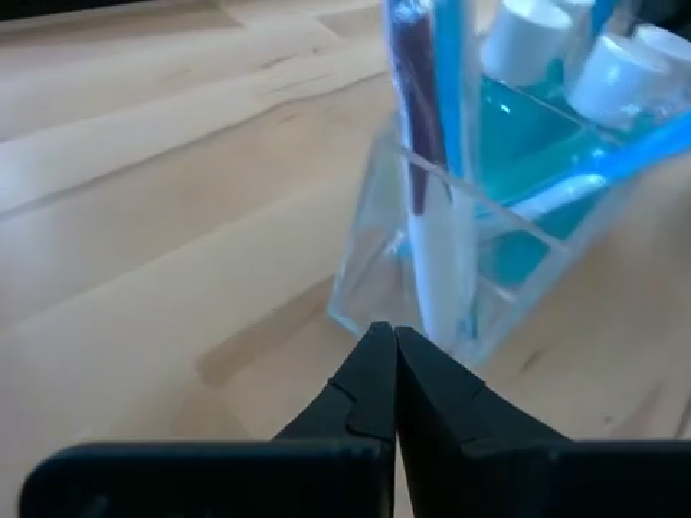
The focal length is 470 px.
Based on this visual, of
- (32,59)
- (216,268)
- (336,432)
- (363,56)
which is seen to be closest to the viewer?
(336,432)

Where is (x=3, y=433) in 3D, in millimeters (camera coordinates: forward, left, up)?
(152, 112, -58)

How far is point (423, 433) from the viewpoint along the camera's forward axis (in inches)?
2.97

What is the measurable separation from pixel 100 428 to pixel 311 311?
0.092 m

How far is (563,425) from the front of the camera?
0.206 metres

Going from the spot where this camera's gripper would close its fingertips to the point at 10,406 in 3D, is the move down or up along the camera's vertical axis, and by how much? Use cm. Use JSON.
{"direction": "down", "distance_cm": 3.0}

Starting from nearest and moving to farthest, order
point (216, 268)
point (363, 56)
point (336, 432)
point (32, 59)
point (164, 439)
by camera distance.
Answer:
point (336, 432) < point (164, 439) < point (216, 268) < point (32, 59) < point (363, 56)

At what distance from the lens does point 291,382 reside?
18.5 centimetres

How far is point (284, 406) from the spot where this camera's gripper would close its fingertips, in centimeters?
8.4

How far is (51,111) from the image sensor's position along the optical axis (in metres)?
0.252

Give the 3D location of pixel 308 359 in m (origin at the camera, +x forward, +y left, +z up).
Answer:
(0.193, 0.015, -0.042)

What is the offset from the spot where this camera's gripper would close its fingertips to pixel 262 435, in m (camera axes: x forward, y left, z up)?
(0.060, 0.041, -0.044)

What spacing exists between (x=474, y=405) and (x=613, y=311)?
0.239m

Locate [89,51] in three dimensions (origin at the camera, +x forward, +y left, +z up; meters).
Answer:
(0.298, 0.163, 0.133)

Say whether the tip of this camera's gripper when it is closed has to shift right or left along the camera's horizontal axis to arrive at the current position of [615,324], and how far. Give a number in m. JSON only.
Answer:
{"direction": "right", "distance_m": 0.140}

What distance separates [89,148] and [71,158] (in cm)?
1.1

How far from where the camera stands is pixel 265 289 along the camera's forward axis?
8.35 inches

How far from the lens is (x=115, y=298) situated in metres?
0.196

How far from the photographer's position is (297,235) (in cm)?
23.8

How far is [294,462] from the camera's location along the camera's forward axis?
0.035 m

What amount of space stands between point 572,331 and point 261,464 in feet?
0.807

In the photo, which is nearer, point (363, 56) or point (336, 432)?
point (336, 432)

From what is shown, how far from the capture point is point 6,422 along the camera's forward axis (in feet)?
0.506

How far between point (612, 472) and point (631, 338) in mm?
260

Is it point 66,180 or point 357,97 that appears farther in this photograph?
point 357,97

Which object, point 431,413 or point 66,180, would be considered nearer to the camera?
point 431,413

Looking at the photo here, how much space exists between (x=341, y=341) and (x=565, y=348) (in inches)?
4.66
